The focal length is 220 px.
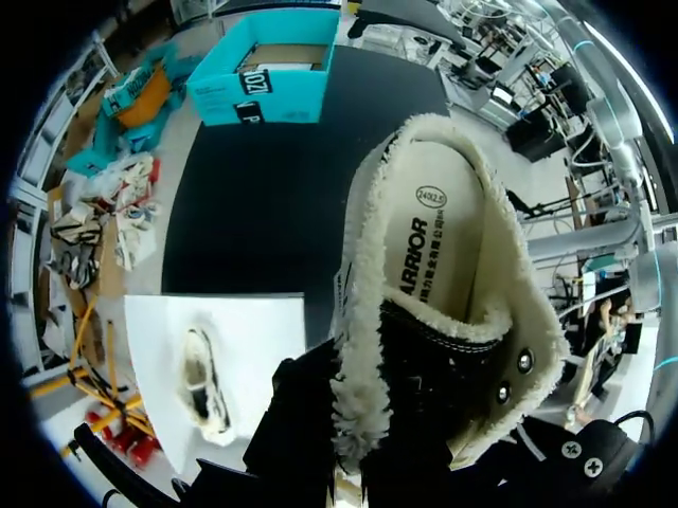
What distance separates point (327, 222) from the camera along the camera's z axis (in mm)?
429

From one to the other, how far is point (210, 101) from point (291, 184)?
27.7cm

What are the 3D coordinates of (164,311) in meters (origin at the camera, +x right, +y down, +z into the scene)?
(-0.360, 0.096, 0.319)

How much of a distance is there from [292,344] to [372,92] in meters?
0.655

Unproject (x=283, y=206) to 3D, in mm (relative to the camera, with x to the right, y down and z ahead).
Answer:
(-128, -108, 413)

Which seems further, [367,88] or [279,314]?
[367,88]

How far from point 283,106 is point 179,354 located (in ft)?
1.745

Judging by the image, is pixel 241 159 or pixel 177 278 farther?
pixel 241 159

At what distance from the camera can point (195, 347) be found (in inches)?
12.36

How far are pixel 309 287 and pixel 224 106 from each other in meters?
0.433

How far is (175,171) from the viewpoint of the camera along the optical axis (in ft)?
1.223

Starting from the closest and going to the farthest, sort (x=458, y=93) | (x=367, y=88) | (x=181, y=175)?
(x=181, y=175) → (x=367, y=88) → (x=458, y=93)

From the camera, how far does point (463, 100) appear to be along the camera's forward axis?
145.3cm

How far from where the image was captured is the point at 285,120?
418 mm

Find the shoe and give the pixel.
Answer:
(445, 307)

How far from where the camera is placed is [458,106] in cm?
146.6

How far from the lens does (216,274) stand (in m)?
0.374

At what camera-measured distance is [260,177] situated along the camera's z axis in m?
0.408

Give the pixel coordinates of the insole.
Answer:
(441, 228)
